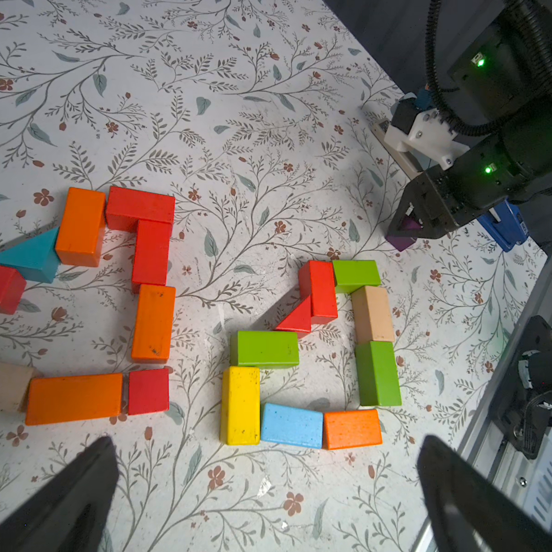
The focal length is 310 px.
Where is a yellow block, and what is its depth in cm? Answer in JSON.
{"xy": [240, 407], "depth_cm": 26.1}
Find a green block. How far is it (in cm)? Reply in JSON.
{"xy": [375, 353], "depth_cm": 32.6}
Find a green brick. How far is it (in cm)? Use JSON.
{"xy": [264, 349], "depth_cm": 28.3}
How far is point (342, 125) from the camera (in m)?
0.484
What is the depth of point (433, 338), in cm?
39.5
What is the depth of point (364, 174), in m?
0.460
